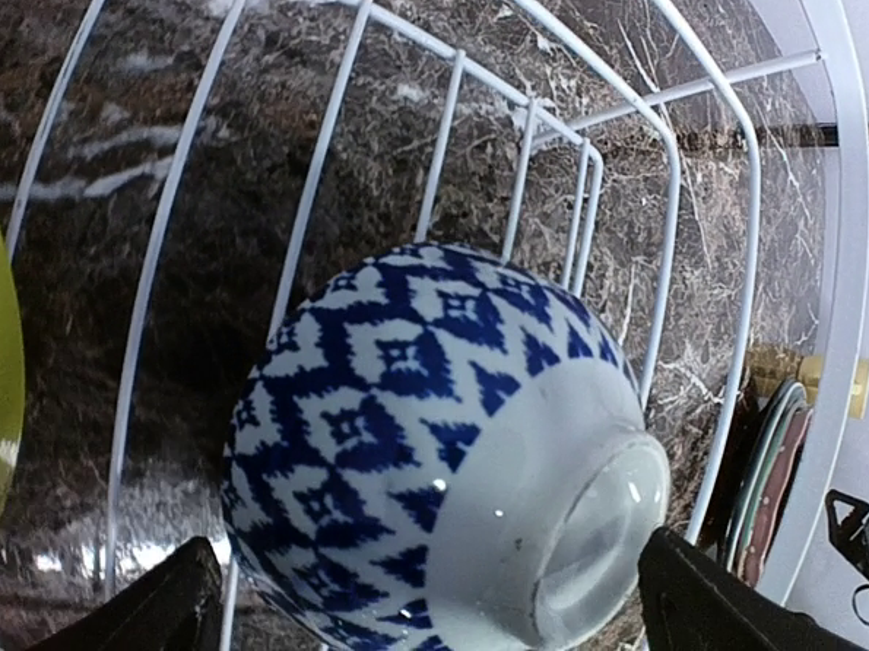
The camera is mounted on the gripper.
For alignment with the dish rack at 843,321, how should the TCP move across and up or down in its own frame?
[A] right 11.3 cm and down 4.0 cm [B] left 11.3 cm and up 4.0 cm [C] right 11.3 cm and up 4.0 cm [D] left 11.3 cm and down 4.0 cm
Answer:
C
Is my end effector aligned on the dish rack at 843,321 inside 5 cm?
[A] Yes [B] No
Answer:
B
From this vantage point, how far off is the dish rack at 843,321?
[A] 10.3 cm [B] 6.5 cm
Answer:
A
